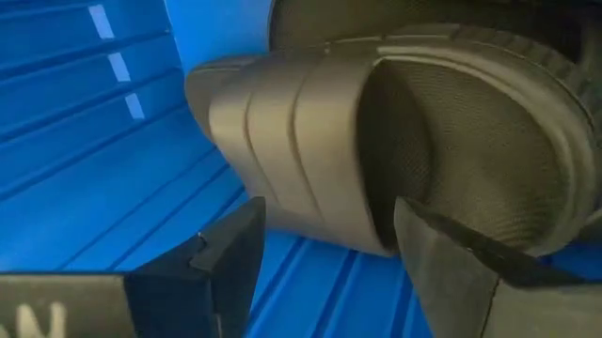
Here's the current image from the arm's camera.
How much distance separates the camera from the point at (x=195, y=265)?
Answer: 6.2 cm
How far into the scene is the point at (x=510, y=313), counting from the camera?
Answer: 5.5 cm
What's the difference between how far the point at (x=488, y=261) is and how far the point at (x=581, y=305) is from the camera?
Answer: 2.1 cm
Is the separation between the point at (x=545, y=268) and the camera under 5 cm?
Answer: no
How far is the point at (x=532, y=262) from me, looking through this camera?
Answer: 6.3 cm
